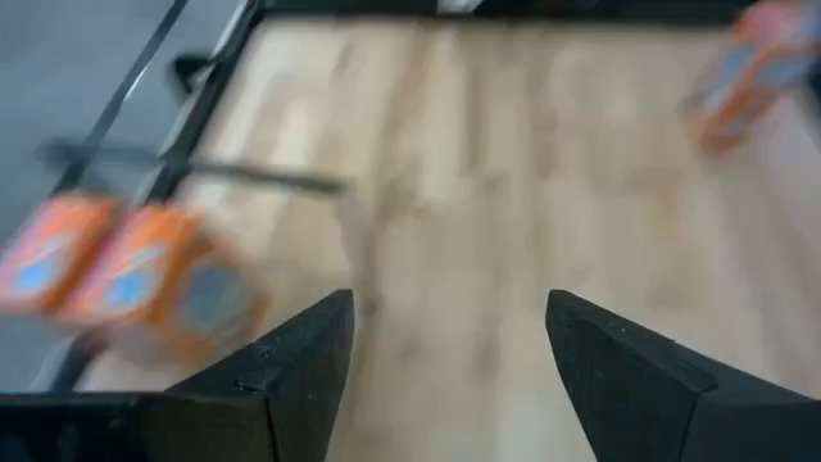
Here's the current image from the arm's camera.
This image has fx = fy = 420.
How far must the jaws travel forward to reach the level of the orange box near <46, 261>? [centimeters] 11 centimeters
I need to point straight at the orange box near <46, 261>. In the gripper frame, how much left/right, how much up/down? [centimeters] 22 centimeters left / 4 centimeters down
